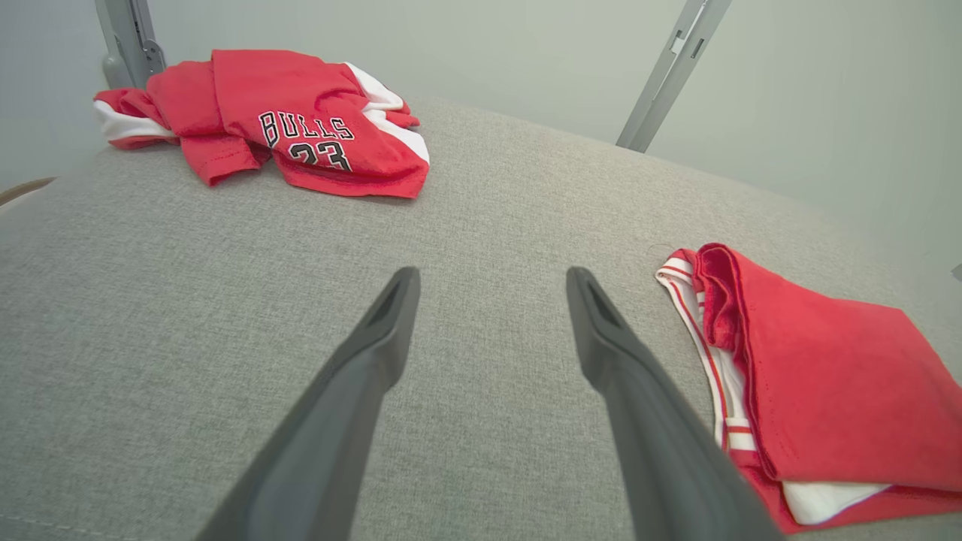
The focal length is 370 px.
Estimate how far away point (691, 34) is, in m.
0.669
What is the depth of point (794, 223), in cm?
43.4
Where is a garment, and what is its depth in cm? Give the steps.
Location: (249, 106)
Opposite edges: (95, 106), (409, 130)
Apparent span = sqrt((409 - 95)^2 + (130 - 106)^2) = 315 px
True span: about 23.1 cm
Depth = focal length * true span / apparent span = 370 * 23.1 / 315 = 27.1 cm
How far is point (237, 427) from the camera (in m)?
0.156
